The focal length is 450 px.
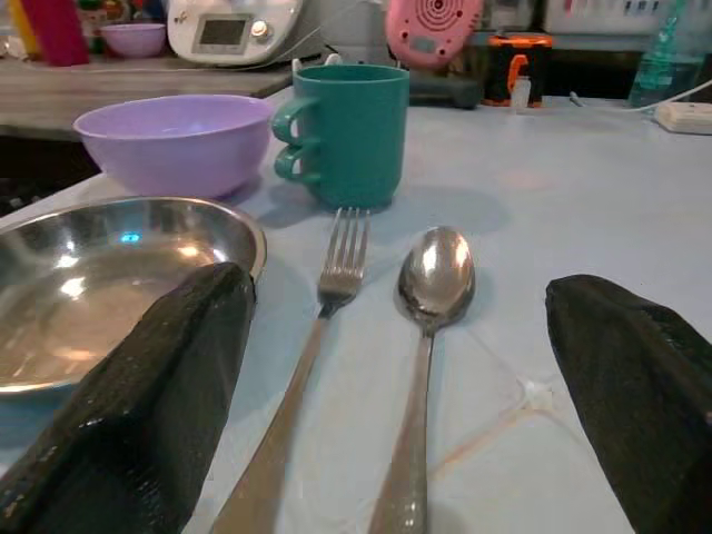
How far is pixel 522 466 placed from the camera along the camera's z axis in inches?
6.23

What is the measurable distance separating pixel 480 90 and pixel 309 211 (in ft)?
1.234

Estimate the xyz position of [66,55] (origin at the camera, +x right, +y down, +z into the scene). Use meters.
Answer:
(-0.593, -0.421, 0.912)

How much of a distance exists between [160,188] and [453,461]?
240 millimetres

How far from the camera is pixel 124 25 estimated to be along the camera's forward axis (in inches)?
41.10

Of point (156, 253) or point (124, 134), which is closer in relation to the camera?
point (156, 253)

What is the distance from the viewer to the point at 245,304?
9.4 cm

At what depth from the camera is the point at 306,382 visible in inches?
7.39

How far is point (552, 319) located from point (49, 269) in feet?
0.832

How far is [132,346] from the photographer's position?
66mm

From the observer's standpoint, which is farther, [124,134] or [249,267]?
[124,134]

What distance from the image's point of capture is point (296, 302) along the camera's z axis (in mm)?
232

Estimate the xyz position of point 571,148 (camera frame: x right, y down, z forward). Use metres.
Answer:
(0.220, -0.117, 0.464)

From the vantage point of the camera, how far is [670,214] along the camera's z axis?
333 millimetres

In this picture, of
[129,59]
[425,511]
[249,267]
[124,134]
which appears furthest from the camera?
[129,59]

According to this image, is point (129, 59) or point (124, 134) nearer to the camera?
point (124, 134)

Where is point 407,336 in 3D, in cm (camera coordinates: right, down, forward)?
(2.4, 3.5, 21.4)

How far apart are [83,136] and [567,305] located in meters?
0.294

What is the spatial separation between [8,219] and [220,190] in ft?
0.475

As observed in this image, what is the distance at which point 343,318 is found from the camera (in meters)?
0.223

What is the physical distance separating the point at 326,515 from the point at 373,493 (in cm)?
1.7

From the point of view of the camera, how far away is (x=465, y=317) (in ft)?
0.741

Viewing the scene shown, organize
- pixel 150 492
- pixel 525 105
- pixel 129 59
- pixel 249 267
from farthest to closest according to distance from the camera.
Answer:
pixel 129 59, pixel 525 105, pixel 249 267, pixel 150 492
